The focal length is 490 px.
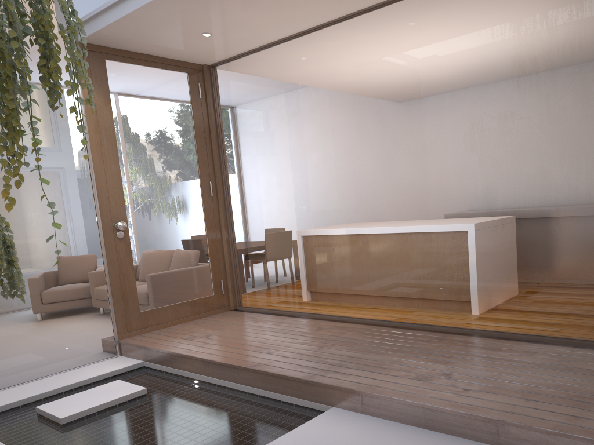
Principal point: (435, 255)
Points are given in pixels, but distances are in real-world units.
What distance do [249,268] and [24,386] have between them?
1925 mm

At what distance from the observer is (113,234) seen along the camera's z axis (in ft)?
13.5

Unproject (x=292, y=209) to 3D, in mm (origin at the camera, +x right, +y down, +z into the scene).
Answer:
(-1296, -418, 4433)

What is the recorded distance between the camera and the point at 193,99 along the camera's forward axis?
469cm

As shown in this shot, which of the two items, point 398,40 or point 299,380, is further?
point 398,40

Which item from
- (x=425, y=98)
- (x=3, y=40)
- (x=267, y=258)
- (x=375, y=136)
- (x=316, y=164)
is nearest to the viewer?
(x=3, y=40)

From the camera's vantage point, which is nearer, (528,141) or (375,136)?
(528,141)

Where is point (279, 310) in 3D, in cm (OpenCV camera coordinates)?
(-149, 54, 473)

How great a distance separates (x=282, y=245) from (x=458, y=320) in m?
1.96

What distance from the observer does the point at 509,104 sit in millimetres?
3165

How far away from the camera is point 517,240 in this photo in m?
3.26

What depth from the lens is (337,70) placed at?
12.9ft

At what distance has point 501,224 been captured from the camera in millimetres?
3315

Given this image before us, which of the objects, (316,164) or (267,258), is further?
(267,258)

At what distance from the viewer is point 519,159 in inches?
125

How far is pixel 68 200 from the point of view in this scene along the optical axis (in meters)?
3.86

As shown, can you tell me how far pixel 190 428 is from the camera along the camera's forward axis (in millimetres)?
2783

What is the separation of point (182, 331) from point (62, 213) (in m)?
1.32

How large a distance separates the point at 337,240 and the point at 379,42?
1.60 metres

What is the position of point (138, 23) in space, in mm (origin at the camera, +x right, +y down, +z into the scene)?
(-2230, -1727, 3627)

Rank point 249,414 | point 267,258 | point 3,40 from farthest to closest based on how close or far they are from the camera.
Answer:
point 267,258 → point 249,414 → point 3,40

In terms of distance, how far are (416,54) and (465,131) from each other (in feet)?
2.28

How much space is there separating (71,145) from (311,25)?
2.12 meters
